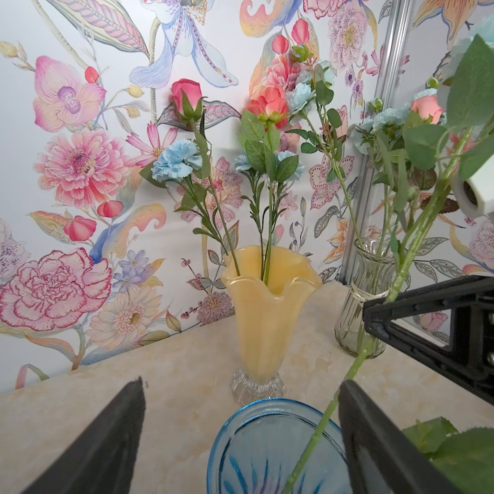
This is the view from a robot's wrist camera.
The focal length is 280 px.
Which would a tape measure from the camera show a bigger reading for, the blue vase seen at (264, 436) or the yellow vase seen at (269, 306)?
the yellow vase
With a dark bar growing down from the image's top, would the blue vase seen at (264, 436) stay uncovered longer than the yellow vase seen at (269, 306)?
yes
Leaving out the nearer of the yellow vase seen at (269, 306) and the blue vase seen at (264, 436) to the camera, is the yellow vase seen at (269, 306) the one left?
yes
